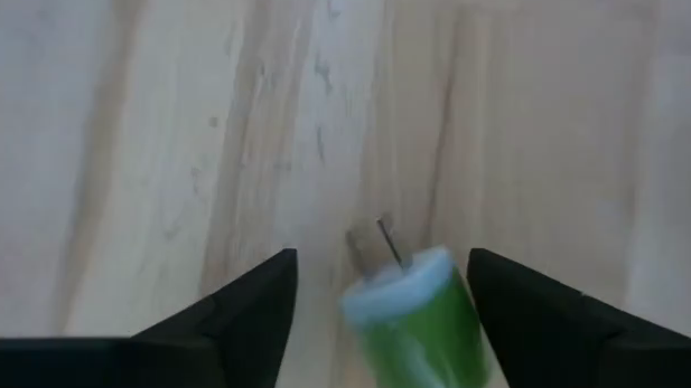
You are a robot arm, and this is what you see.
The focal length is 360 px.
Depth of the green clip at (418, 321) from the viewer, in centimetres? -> 9.2
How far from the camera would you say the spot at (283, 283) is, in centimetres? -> 8.8
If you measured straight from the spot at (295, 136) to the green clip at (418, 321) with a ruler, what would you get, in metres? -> 0.067
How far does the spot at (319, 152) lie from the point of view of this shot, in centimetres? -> 11.8
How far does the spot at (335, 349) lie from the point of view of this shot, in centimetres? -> 11.3
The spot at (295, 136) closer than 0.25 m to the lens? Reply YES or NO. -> YES
